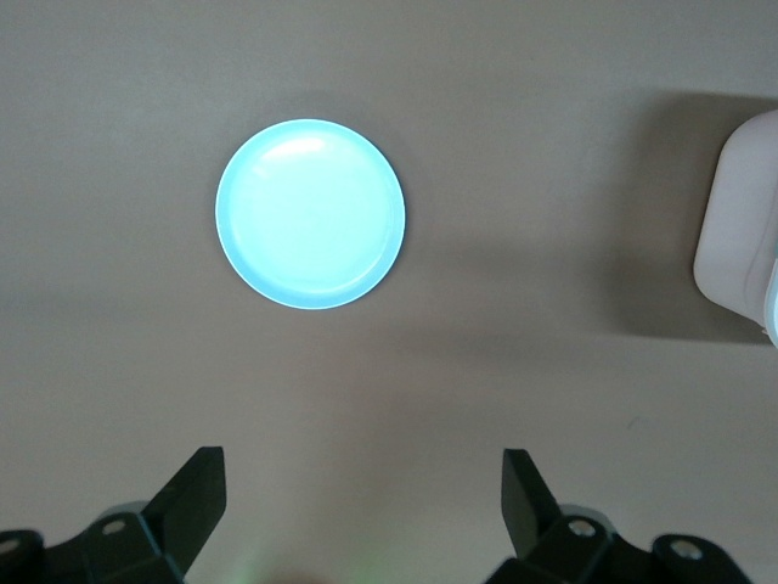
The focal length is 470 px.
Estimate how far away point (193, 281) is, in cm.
49.0
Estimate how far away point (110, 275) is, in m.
0.485
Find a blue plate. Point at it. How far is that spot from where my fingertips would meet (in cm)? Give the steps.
Where the fingertips would meet: pixel (363, 475), depth ~ 16.4 cm
Blue plate: pixel (311, 209), depth ~ 47.2 cm
Forward = object depth - fingertip depth = 47.2 - 16.4 = 30.8 cm
Right of the fingertips ~ -7.1 cm
Down from the fingertips ~ -15.0 cm
Total distance = sqrt(forward**2 + right**2 + down**2) = sqrt(30.8**2 + (-7.1)**2 + (-15.0)**2) = 35.0 cm
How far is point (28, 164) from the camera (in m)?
0.455
